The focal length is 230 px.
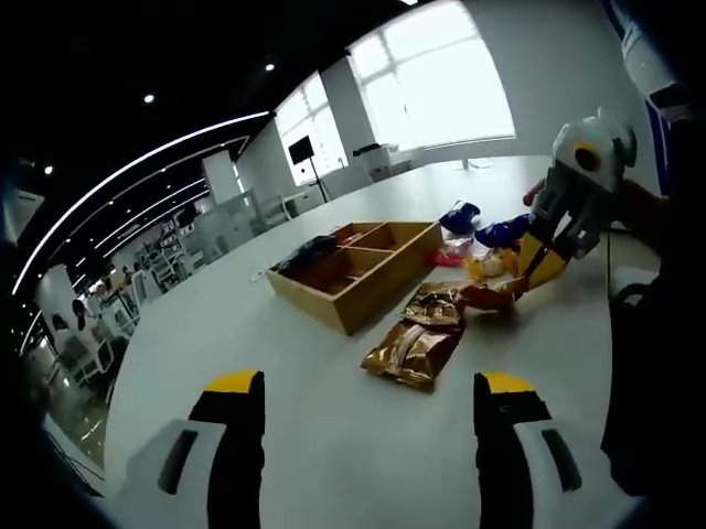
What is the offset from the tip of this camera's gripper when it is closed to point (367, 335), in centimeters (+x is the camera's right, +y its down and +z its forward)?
(0.5, 1.7, 10.0)

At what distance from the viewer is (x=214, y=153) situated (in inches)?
161.22

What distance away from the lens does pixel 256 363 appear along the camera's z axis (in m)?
0.225

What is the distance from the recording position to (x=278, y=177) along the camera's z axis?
453.2 centimetres

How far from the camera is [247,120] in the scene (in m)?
3.750

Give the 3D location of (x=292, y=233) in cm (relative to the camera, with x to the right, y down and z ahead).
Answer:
(-25.9, -12.4, 79.0)

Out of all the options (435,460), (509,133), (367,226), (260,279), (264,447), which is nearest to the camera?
(435,460)

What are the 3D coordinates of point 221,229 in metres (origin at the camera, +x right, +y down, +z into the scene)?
(-0.841, -0.222, 1.146)

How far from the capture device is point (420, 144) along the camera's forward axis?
2368mm

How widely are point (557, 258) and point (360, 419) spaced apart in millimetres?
206

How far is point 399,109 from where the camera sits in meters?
2.246

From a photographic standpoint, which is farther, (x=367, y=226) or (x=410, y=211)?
(x=410, y=211)

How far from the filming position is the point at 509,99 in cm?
141.0

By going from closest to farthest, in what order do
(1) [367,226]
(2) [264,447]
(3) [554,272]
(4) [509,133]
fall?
1. (2) [264,447]
2. (3) [554,272]
3. (1) [367,226]
4. (4) [509,133]

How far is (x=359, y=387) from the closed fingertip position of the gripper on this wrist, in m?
0.065

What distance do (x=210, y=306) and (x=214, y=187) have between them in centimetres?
531.1

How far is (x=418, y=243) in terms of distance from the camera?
0.953 feet

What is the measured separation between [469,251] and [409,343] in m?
0.183

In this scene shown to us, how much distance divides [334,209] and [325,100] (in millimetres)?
2963

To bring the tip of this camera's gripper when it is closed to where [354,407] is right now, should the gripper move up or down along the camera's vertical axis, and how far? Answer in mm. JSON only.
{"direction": "down", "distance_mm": 55}

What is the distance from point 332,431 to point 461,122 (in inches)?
102.96

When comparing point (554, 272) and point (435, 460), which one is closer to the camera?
point (435, 460)

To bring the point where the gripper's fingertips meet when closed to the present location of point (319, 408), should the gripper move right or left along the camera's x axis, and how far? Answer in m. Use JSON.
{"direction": "left", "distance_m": 0.035}

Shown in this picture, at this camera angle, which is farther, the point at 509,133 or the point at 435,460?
the point at 509,133

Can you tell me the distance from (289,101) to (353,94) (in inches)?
64.84

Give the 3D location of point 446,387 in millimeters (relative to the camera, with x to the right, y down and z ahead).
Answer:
(59, 87, 146)

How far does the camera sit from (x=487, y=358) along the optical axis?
0.505 feet
